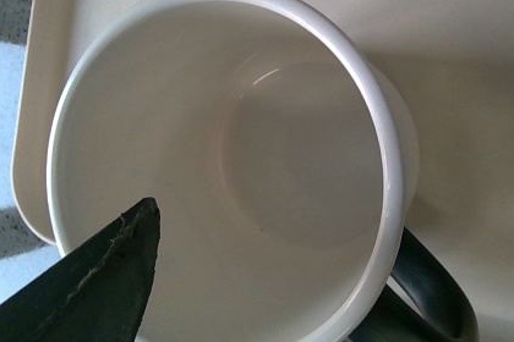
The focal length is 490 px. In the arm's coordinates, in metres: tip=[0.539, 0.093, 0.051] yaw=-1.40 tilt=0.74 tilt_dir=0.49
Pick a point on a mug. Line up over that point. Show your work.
Mug: at (222, 103)
Spot straight below the gripper: (365, 213)
Gap right in the image ≈ -0.070 m
Gap up in the image ≈ 0.039 m
Image right, in the arm's axes = (cos(yaw), sin(yaw)) = (cos(-1.40), sin(-1.40)) = (0.170, -0.985)
Image up, in the arm's axes = (-sin(yaw), cos(yaw)) = (0.985, 0.170)
Move = gap right × image right + gap up × image up = -0.070 × (0.170, -0.985) + 0.039 × (0.985, 0.170) = (0.027, 0.076) m
New position = tip + move = (0.539, 0.093) + (0.027, 0.076) = (0.566, 0.169) m
Distance to move = √(0.027² + 0.076²) = 0.081 m
Lined up before moving (within 0.02 m)? 0.081 ≥ 0.02, so no
